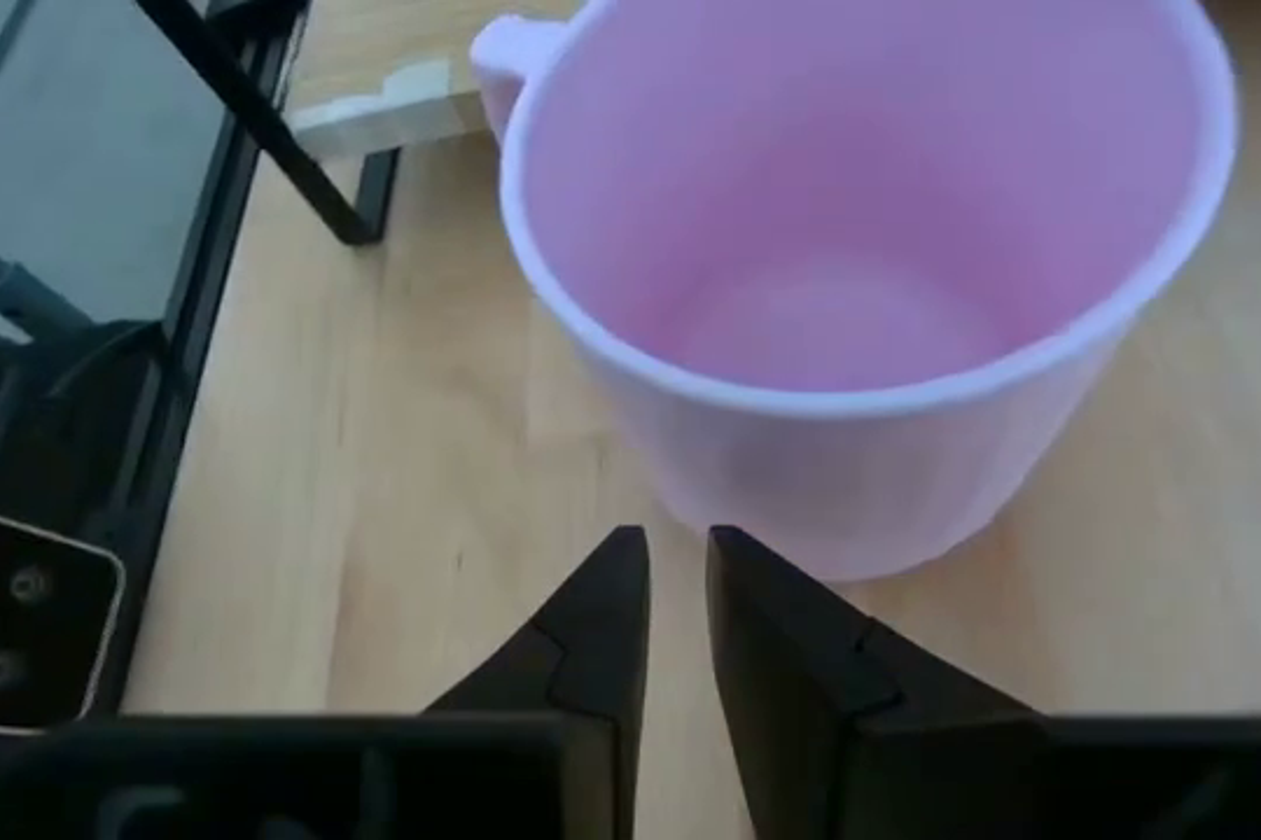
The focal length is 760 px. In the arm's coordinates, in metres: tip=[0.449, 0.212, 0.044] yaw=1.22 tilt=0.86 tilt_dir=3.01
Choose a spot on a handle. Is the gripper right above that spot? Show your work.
Handle: at (514, 43)
Where the gripper would land: (730, 637)
Gap right in the image ~ -0.025 m
Gap up in the image ~ 0.092 m
Image right, in the arm's axes = (cos(yaw), sin(yaw)) = (cos(1.22), sin(1.22)) = (0.344, 0.939)
Image up, in the arm's axes = (-sin(yaw), cos(yaw)) = (-0.939, 0.344)
Move = gap right * image right + gap up * image up = -0.025 * (0.344, 0.939) + 0.092 * (-0.939, 0.344) = (-0.095, 0.008) m
New position = tip + move = (0.449, 0.212) + (-0.095, 0.008) = (0.354, 0.220) m
Distance to move = sqrt((-0.095)**2 + 0.008**2) = 0.095 m
Lined up (within 0.02 m)? 0.095 >= 0.02, so no
